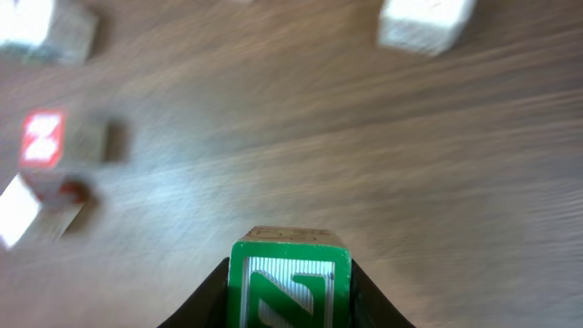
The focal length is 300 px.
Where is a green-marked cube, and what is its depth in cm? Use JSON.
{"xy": [290, 261], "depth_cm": 7.5}
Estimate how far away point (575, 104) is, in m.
0.134
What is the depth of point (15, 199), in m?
0.177
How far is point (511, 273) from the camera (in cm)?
13.6
